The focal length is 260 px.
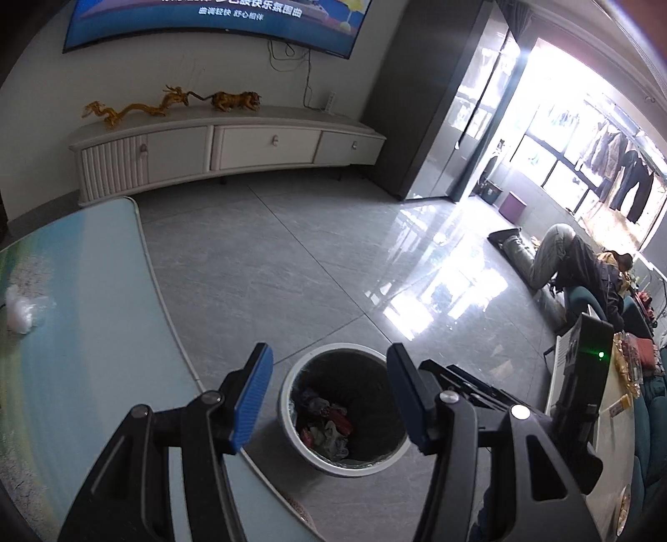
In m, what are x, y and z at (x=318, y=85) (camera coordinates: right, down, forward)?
(-0.073, -1.217, 1.252)

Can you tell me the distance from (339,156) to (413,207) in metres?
0.667

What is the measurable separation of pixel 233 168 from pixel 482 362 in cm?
143.9

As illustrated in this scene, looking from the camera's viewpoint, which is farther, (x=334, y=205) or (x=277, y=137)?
(x=334, y=205)

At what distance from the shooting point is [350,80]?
1342 millimetres

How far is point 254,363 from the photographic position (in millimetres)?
96

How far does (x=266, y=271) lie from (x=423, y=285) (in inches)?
28.05

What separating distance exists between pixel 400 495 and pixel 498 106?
106.37 inches

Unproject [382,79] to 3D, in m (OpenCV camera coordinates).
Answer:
(0.383, -1.456, 1.404)

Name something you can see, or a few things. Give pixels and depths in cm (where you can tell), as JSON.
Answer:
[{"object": "person", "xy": [575, 258]}, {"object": "low white TV cabinet", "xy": [225, 145], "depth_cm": 95.8}, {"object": "glass-topped table", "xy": [82, 354]}, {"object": "white round trash bin", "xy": [288, 410], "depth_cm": 35.5}, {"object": "crumpled clear bag", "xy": [18, 312]}]

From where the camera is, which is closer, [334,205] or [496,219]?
[334,205]

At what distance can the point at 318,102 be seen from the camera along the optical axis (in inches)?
53.72

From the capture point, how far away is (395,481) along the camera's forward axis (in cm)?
51.2

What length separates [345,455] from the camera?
46.4 centimetres

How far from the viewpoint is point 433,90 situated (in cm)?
119.8

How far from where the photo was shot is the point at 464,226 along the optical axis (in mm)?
1898

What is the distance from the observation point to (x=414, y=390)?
82mm

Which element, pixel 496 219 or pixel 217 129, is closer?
pixel 217 129
